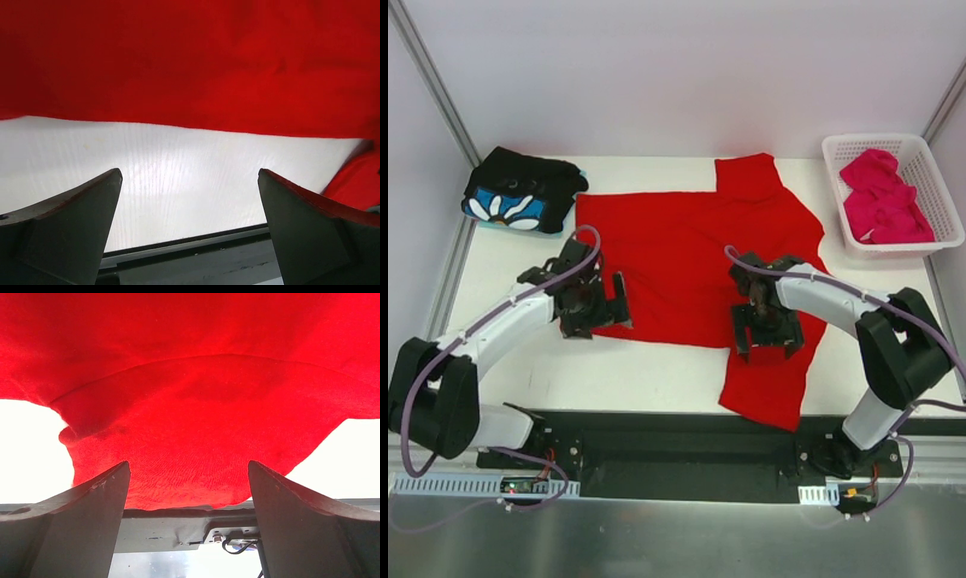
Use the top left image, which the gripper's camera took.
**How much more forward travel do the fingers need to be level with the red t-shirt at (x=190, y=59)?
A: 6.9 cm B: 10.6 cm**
A

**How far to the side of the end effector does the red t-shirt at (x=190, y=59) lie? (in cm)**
0.1 cm to the right

